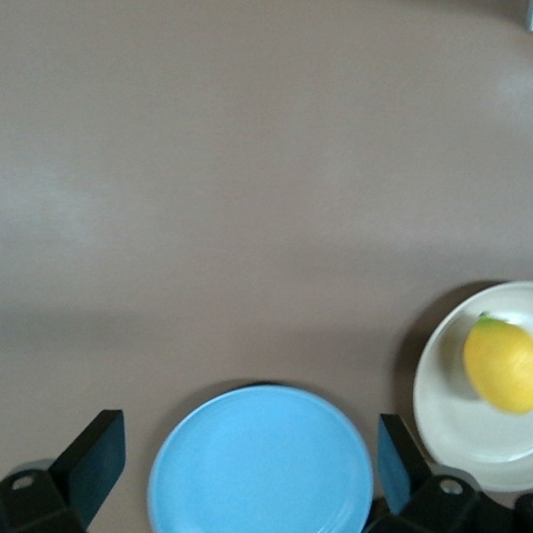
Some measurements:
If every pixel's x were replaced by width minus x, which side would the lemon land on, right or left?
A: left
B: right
A: left
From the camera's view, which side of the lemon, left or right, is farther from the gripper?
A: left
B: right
B: right
